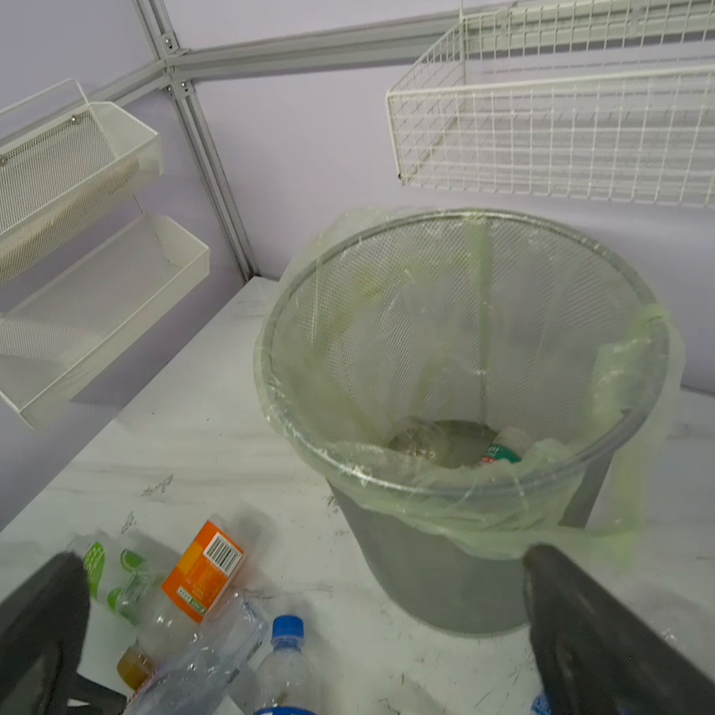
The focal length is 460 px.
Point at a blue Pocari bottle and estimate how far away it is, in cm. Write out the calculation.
Pixel: (286, 681)
Opposite edges: (257, 672), (312, 672)
Apparent size = 312 - 257 = 55 px
Actual size: about 5.2 cm
Depth = focal length * actual size / apparent size = 460 * 5.2 / 55 = 43.5 cm
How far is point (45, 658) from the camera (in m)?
0.08
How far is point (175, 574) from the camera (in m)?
0.48
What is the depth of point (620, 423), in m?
0.23
